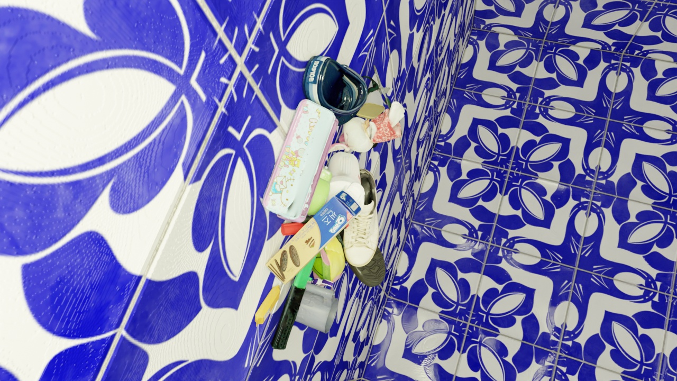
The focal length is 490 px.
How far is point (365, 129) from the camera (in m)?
1.029
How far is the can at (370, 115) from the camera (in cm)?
128.4
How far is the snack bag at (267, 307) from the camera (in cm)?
97.6
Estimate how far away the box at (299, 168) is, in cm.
88.4
